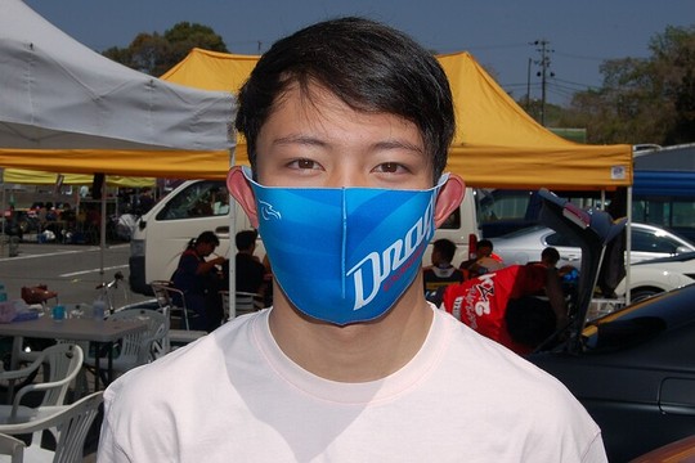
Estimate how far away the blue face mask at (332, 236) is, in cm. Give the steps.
Edges: (241, 175), (448, 175)
Physical size ≈ 16.5 cm
Size in the image = 448 - 241 = 207 px
Focal length ≈ 1100 px
Distance = focal length · physical size / size in the image = 1100 · 16.5 / 207 = 87.7 cm
